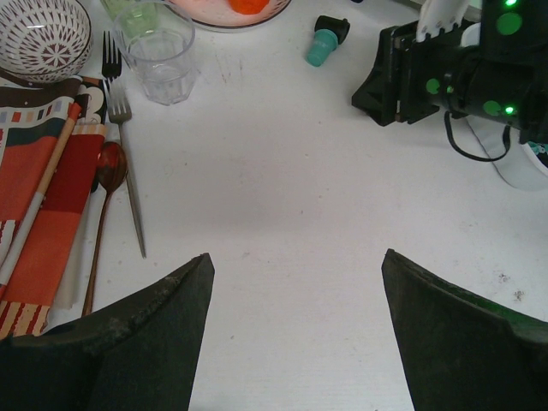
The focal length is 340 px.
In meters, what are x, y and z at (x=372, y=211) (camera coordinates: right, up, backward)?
(0.121, -0.006, -0.418)

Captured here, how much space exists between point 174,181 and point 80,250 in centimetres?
12.3

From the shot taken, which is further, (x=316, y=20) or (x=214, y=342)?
(x=316, y=20)

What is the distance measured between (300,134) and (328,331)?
0.242 meters

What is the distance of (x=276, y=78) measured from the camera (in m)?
0.456

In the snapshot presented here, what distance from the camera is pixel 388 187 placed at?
1.415 ft

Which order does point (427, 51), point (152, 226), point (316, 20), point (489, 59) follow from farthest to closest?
point (316, 20), point (152, 226), point (427, 51), point (489, 59)

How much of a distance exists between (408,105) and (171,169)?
0.900 ft

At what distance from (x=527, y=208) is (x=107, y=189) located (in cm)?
54.1

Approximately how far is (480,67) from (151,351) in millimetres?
318

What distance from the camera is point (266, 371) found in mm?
349

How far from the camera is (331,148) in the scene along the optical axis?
1.432 ft

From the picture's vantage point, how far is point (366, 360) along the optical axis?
0.365m

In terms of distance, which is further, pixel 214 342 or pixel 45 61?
pixel 45 61

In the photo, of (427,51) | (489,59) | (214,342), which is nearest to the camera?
(489,59)

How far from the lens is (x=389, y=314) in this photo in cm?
38.2

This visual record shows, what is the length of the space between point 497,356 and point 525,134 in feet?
0.897

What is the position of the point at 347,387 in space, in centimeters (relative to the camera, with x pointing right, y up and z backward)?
(7.7, -19.2, -35.4)

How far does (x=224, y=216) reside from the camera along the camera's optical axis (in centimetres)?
39.1

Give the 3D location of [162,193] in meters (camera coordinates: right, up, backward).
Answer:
(-0.131, 0.016, -0.389)

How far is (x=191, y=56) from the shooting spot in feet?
1.223

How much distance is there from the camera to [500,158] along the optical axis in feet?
1.424
